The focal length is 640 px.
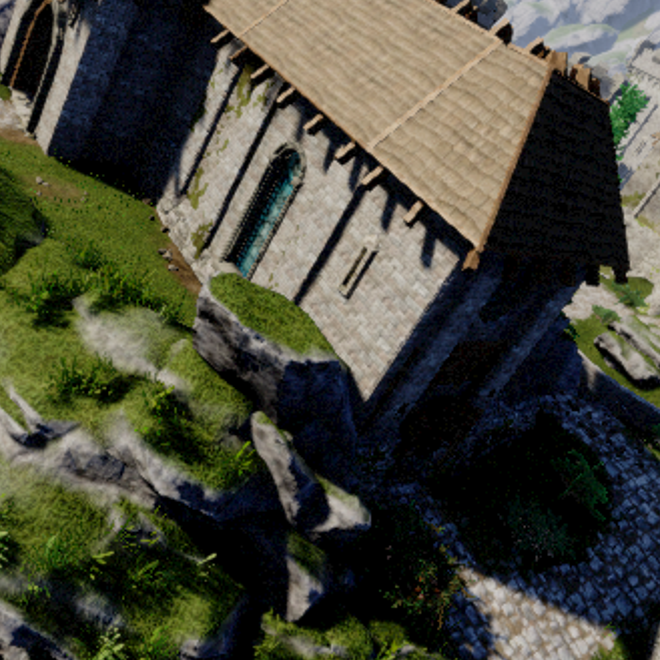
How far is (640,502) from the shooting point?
20.7 metres

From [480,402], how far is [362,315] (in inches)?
205

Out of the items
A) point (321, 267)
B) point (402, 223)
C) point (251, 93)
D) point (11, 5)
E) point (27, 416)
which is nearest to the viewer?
point (27, 416)

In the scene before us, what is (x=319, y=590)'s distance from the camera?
1255 cm

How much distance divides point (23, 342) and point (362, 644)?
8.34 meters

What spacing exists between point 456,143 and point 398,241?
2343mm

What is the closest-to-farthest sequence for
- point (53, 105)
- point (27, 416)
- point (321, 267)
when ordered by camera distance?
point (27, 416) < point (321, 267) < point (53, 105)

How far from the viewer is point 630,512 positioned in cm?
2038

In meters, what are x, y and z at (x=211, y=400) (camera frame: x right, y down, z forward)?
(-2.12, 1.16, 12.00)

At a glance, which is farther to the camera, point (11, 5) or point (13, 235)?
point (11, 5)

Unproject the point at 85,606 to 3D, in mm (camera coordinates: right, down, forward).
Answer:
(-3804, 4185, 10974)

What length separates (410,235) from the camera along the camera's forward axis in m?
13.0

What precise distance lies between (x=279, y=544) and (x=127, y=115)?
1367 cm

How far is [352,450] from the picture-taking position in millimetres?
13694

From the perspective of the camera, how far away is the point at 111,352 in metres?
12.2

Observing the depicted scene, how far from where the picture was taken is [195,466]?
1128 centimetres

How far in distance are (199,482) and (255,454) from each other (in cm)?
141

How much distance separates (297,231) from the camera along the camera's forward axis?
15.1 metres

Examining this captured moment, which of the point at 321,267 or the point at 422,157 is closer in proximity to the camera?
the point at 422,157

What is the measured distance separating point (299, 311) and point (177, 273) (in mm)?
6535

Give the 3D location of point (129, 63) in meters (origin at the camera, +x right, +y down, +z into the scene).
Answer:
(-5.96, -7.95, 18.15)

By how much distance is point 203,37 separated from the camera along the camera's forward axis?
59.8ft

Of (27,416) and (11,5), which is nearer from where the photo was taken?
(27,416)
